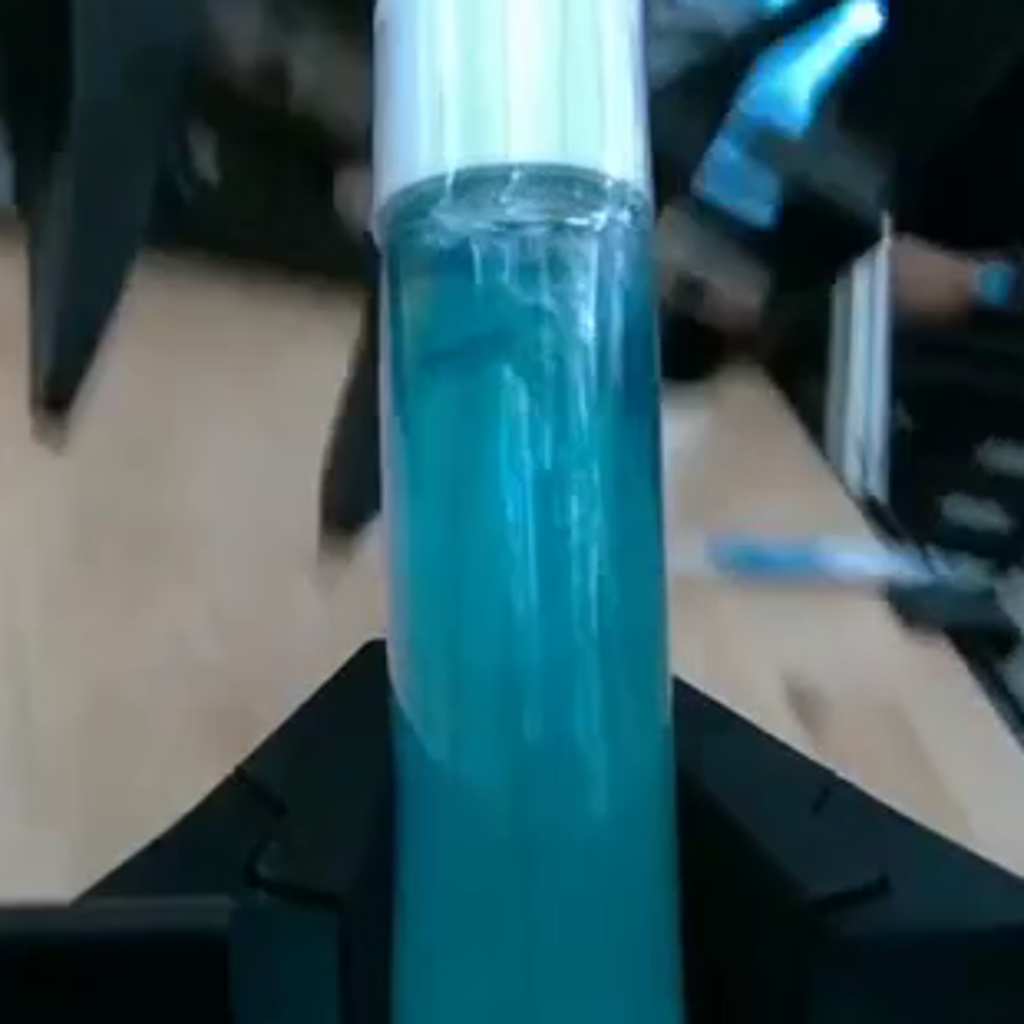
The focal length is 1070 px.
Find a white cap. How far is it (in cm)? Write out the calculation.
Position in the image: (510, 37)
Edge pixels: (376, 81), (643, 71)
Apparent span = √((643 − 376)² + (81 − 71)²) = 267 px
True span ≈ 2.3 cm
Distance from the camera = focal length × true span / apparent span = 1070 × 2.3 / 267 = 9.2 cm
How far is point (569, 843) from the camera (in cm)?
7.4
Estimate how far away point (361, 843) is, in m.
0.07
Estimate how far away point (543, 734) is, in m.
0.07
